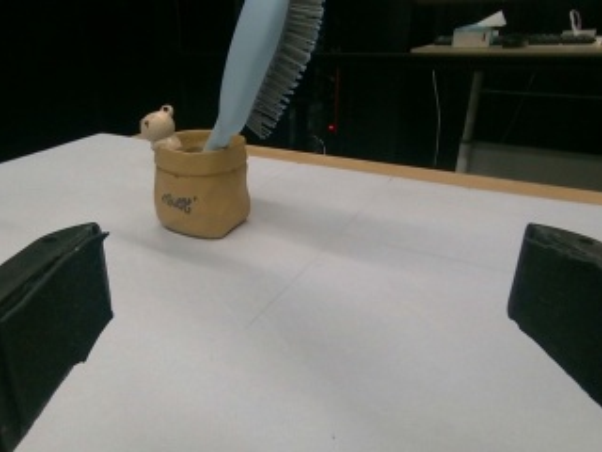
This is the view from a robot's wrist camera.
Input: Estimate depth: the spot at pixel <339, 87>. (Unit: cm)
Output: Somewhere near 202.0 cm.
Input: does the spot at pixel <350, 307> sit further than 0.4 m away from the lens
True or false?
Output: false
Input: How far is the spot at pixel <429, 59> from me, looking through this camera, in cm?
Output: About 107.6 cm.
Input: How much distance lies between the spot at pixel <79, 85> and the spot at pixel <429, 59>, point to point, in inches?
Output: ~41.7 in
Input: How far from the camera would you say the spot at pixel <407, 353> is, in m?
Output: About 0.225 m.
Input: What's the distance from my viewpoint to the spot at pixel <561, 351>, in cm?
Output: The spot at pixel <561, 351> sits about 8.1 cm away.
